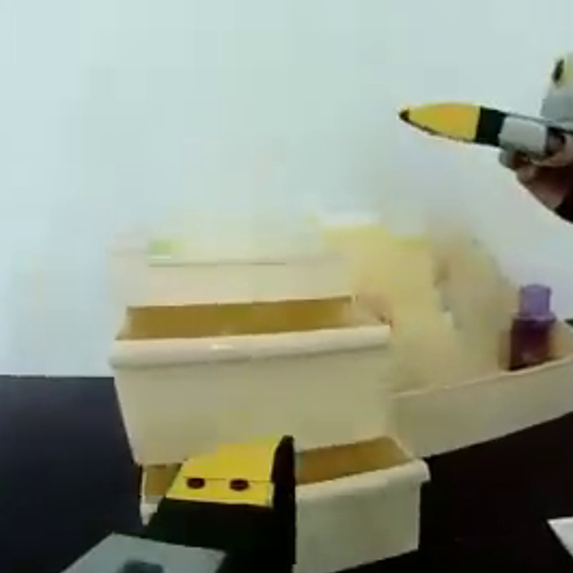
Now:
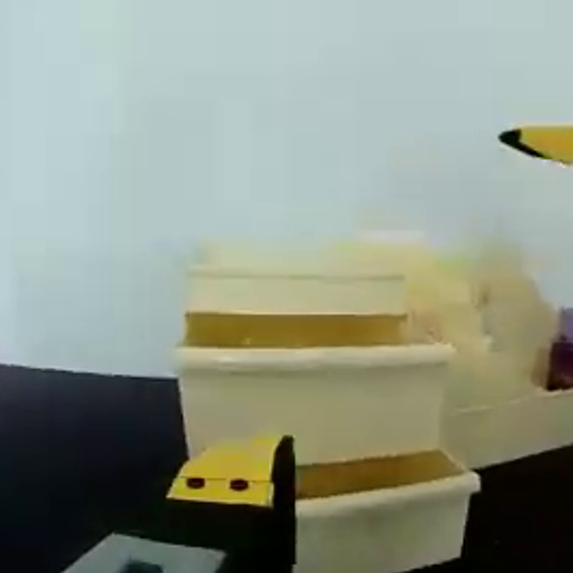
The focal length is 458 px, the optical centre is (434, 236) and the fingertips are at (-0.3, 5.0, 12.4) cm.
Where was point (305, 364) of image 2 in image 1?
[242, 352]
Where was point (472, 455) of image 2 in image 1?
[424, 442]
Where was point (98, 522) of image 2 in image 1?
[70, 523]
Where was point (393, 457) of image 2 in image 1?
[339, 446]
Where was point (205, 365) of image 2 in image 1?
[142, 358]
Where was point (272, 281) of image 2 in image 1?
[209, 269]
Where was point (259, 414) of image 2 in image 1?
[200, 407]
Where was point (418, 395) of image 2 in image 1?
[362, 380]
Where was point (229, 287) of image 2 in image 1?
[166, 278]
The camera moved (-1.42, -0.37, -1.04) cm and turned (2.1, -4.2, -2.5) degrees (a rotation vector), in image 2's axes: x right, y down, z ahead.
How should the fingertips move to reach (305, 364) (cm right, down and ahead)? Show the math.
Same point in image 1: (242, 352)
Lens distortion: too large to triangulate
Depth ≈ 18.2 cm
Right of the camera ≈ -5.4 cm
Down from the camera ≈ 5.3 cm
Offset = (right, down, depth) - fingertips = (-5.4, 5.3, 18.2) - (-0.3, 5.0, 12.4) = (-5.1, 0.3, 5.8) cm
Between the fingers? no
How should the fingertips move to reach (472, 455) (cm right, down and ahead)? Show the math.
Same point in image 1: (424, 442)
Lens distortion: too large to triangulate
Depth ≈ 29.9 cm
Right of the camera ≈ 2.7 cm
Down from the camera ≈ 15.6 cm
Offset = (right, down, depth) - fingertips = (2.7, 15.6, 29.9) - (-0.3, 5.0, 12.4) = (3.0, 10.6, 17.5) cm
Between the fingers? no
